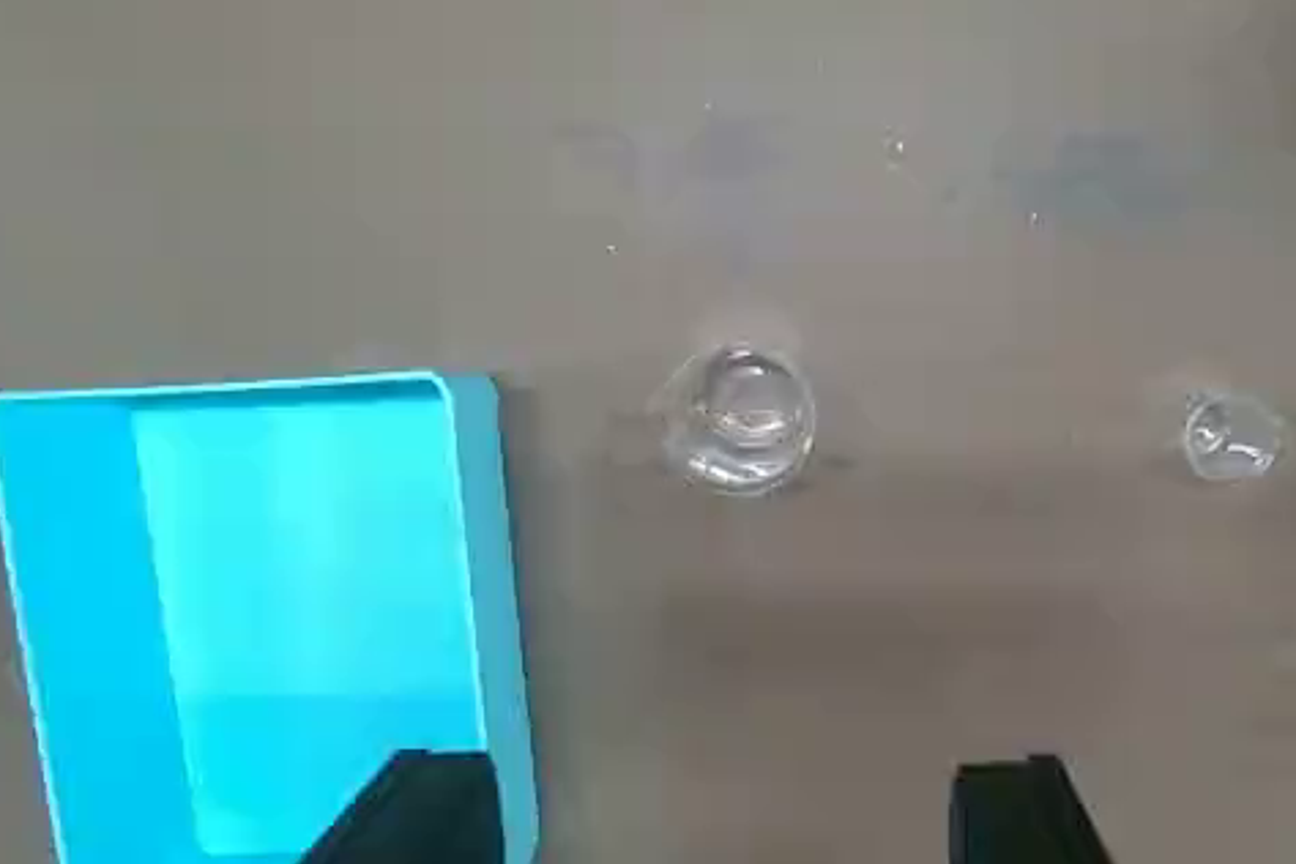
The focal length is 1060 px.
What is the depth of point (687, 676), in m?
0.654
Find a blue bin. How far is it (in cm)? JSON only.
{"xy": [479, 597], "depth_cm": 57.2}
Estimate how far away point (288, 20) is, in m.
0.596
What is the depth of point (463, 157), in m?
0.606
